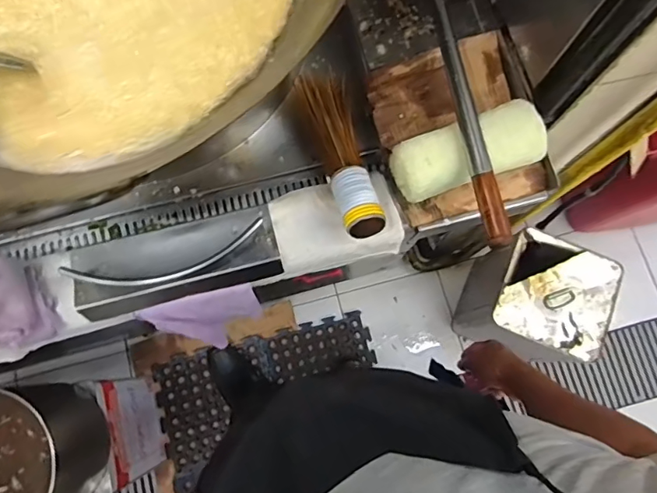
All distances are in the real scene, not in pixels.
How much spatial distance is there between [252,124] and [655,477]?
0.636m

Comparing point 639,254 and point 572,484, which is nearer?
point 572,484

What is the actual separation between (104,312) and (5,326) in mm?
106

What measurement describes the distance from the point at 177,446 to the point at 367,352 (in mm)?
565

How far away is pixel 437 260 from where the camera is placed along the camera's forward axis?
4.552ft

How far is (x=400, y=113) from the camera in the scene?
681 mm

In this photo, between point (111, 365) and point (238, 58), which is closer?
point (238, 58)

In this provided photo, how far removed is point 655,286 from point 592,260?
0.533m

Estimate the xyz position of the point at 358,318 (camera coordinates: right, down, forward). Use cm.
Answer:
(8.5, 20.3, 139.5)

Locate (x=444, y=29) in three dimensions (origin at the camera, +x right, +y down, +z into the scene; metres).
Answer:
(0.146, -0.274, 0.619)

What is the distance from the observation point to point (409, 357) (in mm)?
1348

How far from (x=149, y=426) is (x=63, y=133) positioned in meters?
0.920

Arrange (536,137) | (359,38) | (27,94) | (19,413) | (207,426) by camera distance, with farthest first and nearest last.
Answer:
(207,426) > (19,413) > (359,38) > (536,137) > (27,94)

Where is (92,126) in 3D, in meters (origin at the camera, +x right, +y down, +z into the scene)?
(-0.250, -0.127, 0.520)

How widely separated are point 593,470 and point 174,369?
125.3 centimetres

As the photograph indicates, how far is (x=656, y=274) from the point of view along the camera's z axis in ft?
4.753

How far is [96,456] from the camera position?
3.246 ft

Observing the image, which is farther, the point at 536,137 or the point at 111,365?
the point at 111,365

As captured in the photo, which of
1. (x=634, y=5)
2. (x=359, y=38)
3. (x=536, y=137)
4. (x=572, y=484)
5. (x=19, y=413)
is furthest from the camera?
(x=19, y=413)

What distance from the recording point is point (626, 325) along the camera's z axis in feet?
4.892

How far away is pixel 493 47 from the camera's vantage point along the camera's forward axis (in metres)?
0.673

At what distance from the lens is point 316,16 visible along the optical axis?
1.682 feet

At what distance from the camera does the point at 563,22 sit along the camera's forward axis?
2.035 ft
